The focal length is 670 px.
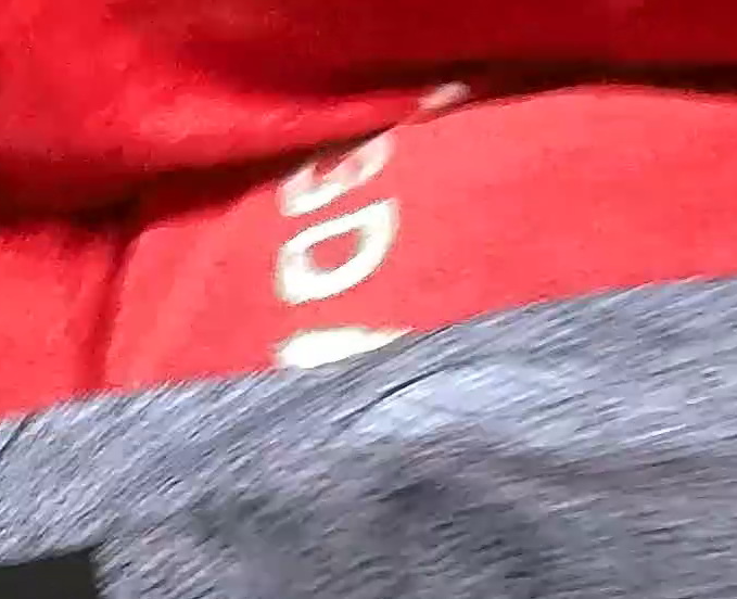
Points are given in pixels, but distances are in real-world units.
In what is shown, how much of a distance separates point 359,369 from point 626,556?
0.065m

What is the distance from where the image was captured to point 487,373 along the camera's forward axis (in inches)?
5.18

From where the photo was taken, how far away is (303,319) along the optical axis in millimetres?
178

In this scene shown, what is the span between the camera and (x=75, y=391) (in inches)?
7.08

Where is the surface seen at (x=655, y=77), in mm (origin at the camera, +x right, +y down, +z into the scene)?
(90, -78, 201)

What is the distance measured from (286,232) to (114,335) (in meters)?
0.059

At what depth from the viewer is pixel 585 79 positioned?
0.203 metres

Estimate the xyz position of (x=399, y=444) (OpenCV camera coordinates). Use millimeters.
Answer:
(6, 28, 127)

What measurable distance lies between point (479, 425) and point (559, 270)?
0.202 feet

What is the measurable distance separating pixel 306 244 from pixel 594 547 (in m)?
0.115

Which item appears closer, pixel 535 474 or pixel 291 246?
pixel 535 474

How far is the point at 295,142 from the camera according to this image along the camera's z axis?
211mm

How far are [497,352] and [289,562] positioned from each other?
0.059 meters

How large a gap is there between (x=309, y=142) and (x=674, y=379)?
135 mm

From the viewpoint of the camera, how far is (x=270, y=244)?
19.5 centimetres

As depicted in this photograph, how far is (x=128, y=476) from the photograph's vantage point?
5.57 inches

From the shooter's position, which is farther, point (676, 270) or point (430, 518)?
point (676, 270)

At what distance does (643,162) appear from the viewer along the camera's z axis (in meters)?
0.182

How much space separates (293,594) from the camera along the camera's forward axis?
0.385ft

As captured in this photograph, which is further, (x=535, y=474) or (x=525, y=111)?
(x=525, y=111)

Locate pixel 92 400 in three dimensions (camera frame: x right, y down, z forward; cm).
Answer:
(-6.7, 2.2, 15.3)
